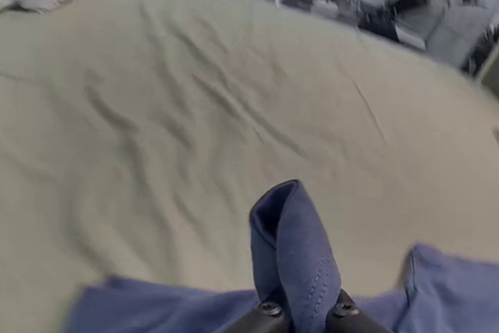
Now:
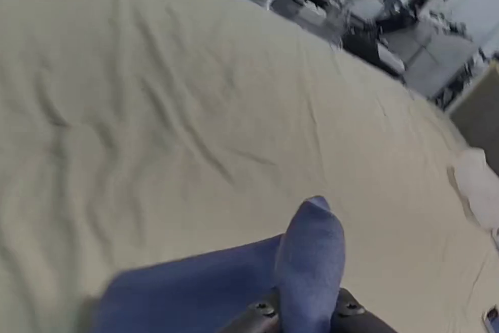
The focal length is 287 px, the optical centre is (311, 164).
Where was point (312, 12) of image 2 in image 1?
[323, 7]
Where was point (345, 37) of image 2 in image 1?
[361, 25]
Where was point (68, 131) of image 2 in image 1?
[135, 130]
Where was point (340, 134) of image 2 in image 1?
[390, 107]
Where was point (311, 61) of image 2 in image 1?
[343, 47]
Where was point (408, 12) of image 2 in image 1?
out of view
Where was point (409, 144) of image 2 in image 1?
[452, 111]
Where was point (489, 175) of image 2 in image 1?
out of view
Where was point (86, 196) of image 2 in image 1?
[170, 186]
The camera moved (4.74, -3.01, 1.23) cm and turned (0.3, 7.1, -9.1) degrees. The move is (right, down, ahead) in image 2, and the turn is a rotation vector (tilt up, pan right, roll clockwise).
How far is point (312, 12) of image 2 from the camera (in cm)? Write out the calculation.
Match in image 1: (323, 7)
Lens distortion: too large to triangulate
Depth: about 318.4 cm
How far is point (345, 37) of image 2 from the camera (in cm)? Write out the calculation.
Match in image 1: (361, 25)
Lens distortion: too large to triangulate
Depth: about 267.7 cm
